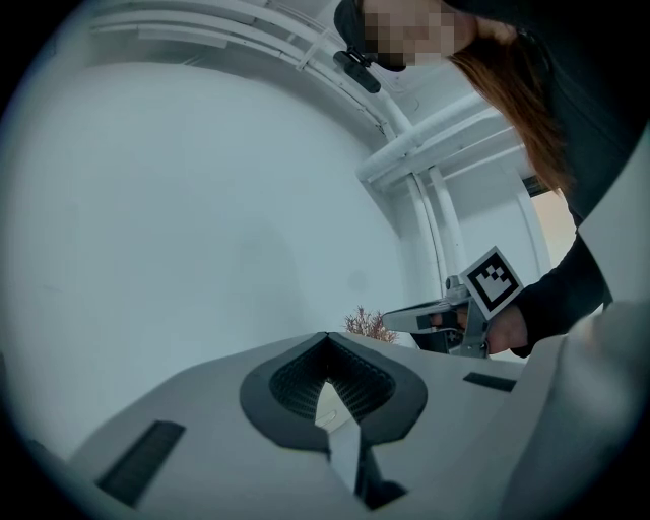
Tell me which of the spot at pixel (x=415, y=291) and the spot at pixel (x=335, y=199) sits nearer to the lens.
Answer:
The spot at pixel (x=335, y=199)
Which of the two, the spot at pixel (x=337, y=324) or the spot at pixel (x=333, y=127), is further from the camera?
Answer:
The spot at pixel (x=333, y=127)
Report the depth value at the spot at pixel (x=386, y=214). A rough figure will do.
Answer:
128 cm
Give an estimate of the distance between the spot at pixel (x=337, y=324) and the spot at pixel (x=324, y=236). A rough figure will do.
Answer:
46 cm
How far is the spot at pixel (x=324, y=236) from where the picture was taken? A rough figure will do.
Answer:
81 cm
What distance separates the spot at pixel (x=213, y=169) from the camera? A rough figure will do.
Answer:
52 cm
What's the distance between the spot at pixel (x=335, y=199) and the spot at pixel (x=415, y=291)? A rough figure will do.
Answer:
101 cm
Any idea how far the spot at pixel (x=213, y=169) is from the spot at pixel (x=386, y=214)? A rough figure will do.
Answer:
127 cm
